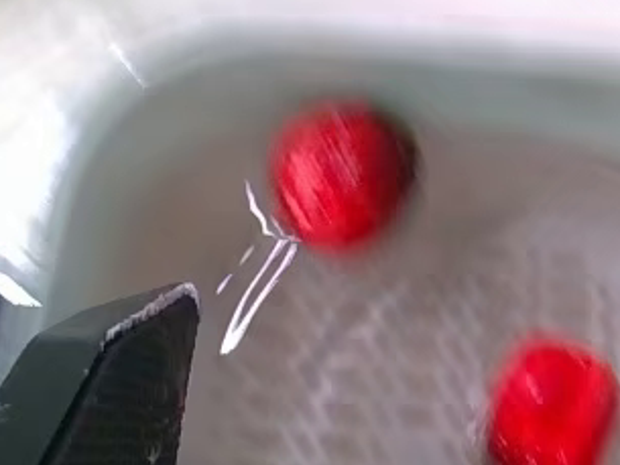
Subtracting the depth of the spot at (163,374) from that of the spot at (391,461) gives 8.2 centimetres.
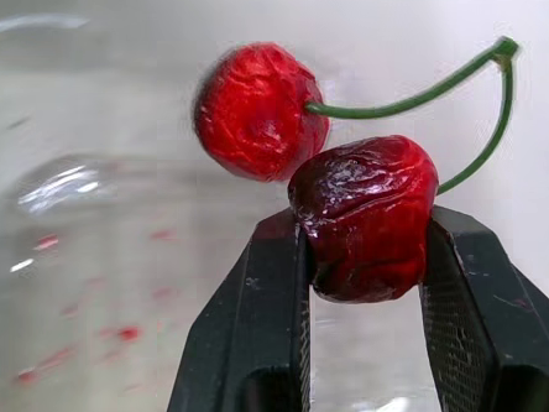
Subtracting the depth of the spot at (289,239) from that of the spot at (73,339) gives 11.6 centimetres.
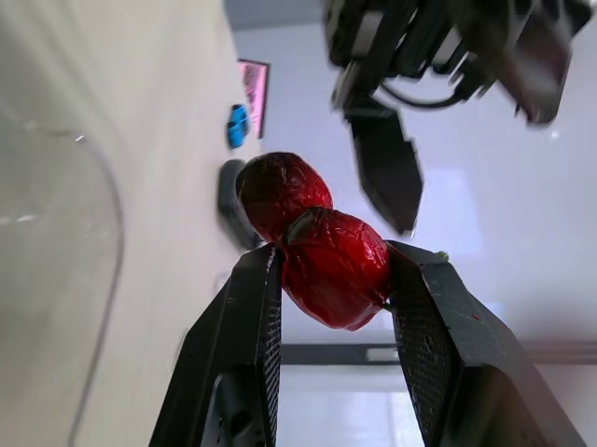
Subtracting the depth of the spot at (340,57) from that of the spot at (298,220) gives -4.9 centimetres.
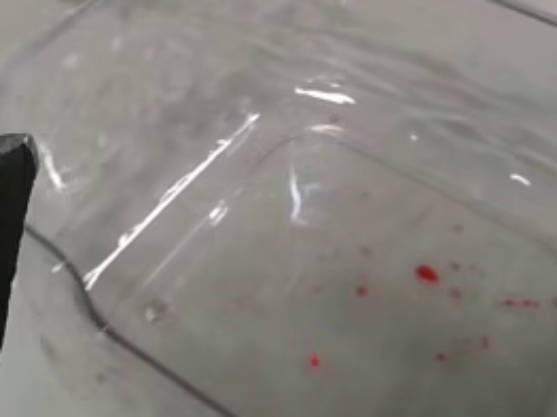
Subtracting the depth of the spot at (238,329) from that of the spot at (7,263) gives -14.2 centimetres.
